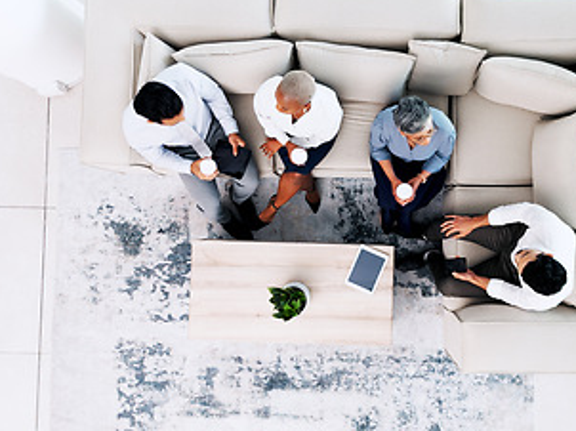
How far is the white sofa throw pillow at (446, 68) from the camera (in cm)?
222.7
